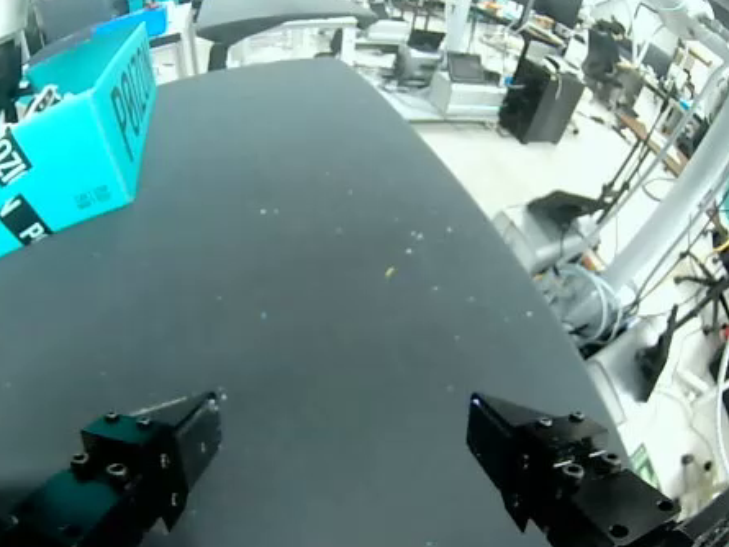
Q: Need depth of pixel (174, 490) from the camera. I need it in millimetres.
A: Pixel (174, 490) sits about 66 millimetres away.
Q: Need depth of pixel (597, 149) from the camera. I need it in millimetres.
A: Pixel (597, 149) sits about 2267 millimetres away.
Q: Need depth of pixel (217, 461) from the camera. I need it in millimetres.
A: Pixel (217, 461) sits about 208 millimetres away.
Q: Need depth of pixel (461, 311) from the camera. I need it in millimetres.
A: Pixel (461, 311) sits about 309 millimetres away.
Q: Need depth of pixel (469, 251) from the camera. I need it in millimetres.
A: Pixel (469, 251) sits about 355 millimetres away.
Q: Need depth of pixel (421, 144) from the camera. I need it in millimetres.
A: Pixel (421, 144) sits about 469 millimetres away.
